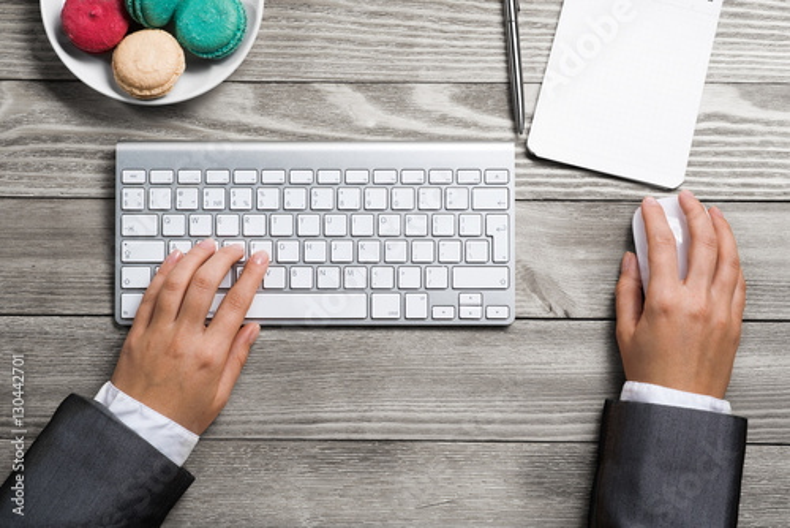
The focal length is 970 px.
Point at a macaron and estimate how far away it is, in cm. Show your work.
Position in the image: (147, 64)
Opposite edges: (116, 81), (180, 46)
Size in pixels = √((180 − 116)² + (81 − 46)²) = 73 px
Real size ≈ 5.0 cm
Depth = focal length × real size ÷ size in pixels = 970 × 5.0 ÷ 73 = 66.4 cm
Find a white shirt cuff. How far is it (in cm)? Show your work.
Position in the image: (672, 397)
Opposite edges: (623, 389), (730, 408)
Size in pixels = √((730 − 623)² + (408 − 389)²) = 109 px
Real size ≈ 7.5 cm
Depth = focal length × real size ÷ size in pixels = 970 × 7.5 ÷ 109 = 66.7 cm
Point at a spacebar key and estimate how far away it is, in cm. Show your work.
Position in the image: (308, 307)
Opposite edges: (250, 307), (367, 305)
Size in pixels = √((367 − 250)² + (307 − 305)²) = 117 px
Real size ≈ 8.2 cm
Depth = focal length × real size ÷ size in pixels = 970 × 8.2 ÷ 117 = 68.0 cm
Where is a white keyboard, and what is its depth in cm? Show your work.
Position in the image: (327, 225)
Opposite edges: (116, 209), (511, 241)
Size in pixels = √((511 − 116)² + (241 − 209)²) = 396 px
Real size ≈ 27.9 cm
Depth = focal length × real size ÷ size in pixels = 970 × 27.9 ÷ 396 = 68.3 cm
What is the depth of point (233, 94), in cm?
70.5
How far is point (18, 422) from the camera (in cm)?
69.6
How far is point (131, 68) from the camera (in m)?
0.66
